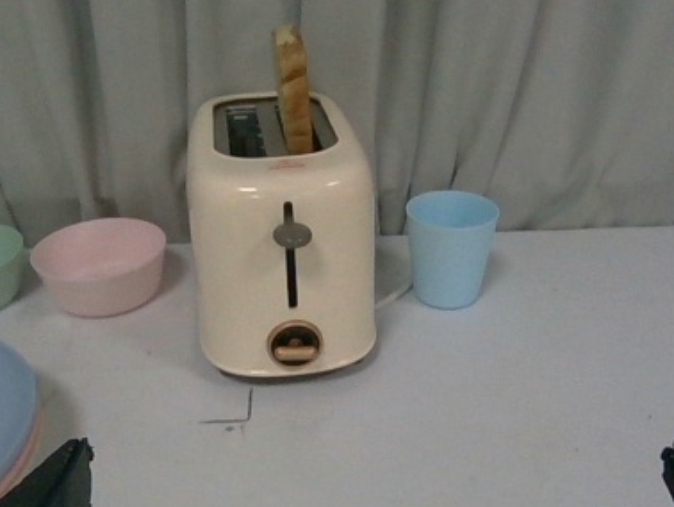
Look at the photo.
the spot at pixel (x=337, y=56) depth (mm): 615
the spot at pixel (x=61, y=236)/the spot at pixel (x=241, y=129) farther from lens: spot at pixel (x=61, y=236)
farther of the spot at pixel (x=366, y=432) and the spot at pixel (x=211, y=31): spot at pixel (x=211, y=31)
